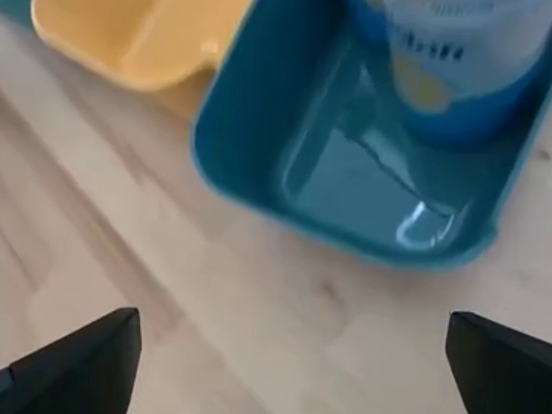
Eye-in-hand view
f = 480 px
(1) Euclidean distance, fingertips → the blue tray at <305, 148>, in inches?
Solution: 7.8 inches.
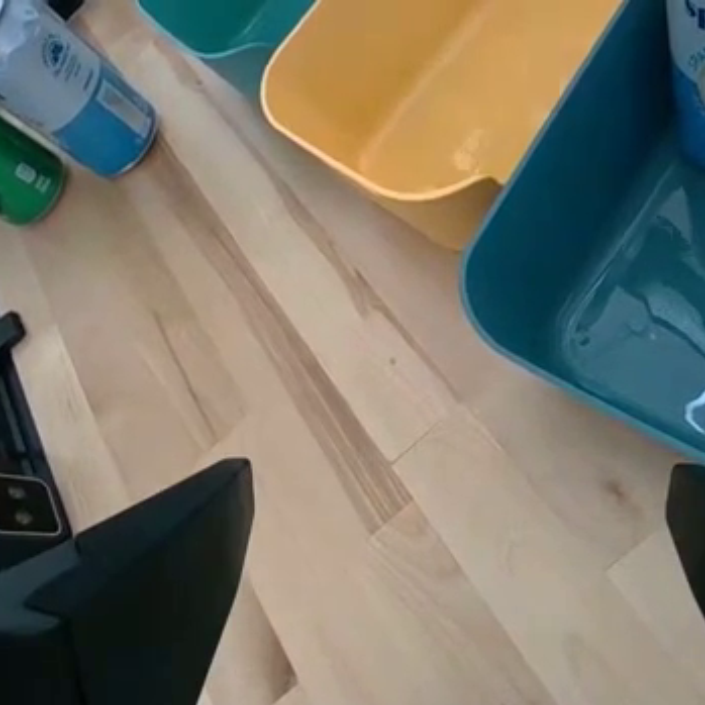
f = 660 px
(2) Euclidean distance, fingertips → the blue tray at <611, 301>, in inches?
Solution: 8.1 inches.
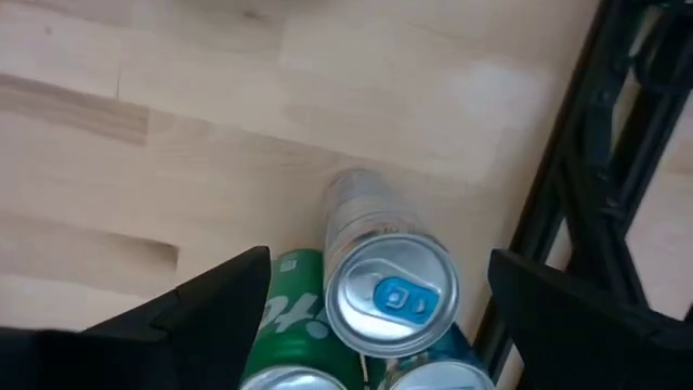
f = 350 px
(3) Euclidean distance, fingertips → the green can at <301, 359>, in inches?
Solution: 3.0 inches.
